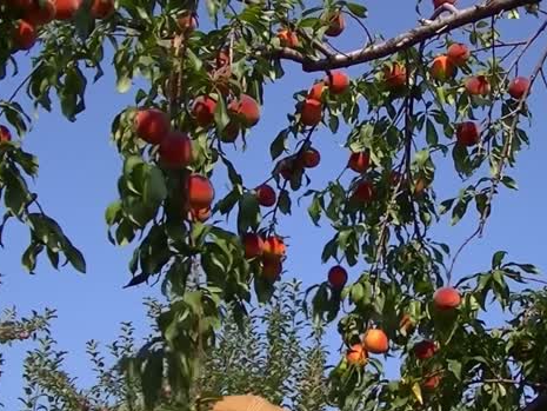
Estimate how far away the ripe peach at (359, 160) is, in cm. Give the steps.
Edges: (347, 162), (370, 162)
Physical span ≈ 7.2 cm
Apparent span = 370 - 347 = 23 px
Focal length ≈ 1100 px
Distance = focal length · physical span / apparent span = 1100 · 7.2 / 23 = 344.3 cm
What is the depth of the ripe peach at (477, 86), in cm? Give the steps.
Edges: (465, 85), (490, 85)
Physical span ≈ 8.2 cm
Apparent span = 490 - 465 = 25 px
Distance = focal length · physical span / apparent span = 1100 · 8.2 / 25 = 360.8 cm
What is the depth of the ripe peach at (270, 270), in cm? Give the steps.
Edges: (272, 257), (272, 280)
Physical span ≈ 5.3 cm
Apparent span = 280 - 257 = 23 px
Distance = focal length · physical span / apparent span = 1100 · 5.3 / 23 = 253.5 cm
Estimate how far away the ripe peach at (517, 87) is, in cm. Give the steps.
Edges: (508, 87), (530, 87)
Physical span ≈ 7.2 cm
Apparent span = 530 - 508 = 22 px
Distance = focal length · physical span / apparent span = 1100 · 7.2 / 22 = 360.0 cm
